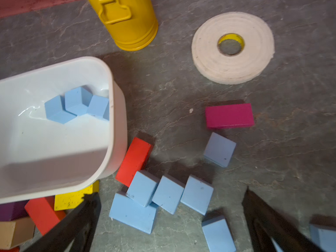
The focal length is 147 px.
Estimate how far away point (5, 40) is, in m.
0.356
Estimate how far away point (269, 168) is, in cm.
18.8
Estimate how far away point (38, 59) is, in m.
0.318
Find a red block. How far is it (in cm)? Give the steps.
Position in the image: (134, 160)
Edge pixels: (124, 158), (144, 167)
Span in pixels = √((144 − 124)² + (167 − 158)²) = 22 px
True span ≈ 3.2 cm
Distance = focal length × true span / span in pixels = 147 × 3.2 / 22 = 21.4 cm
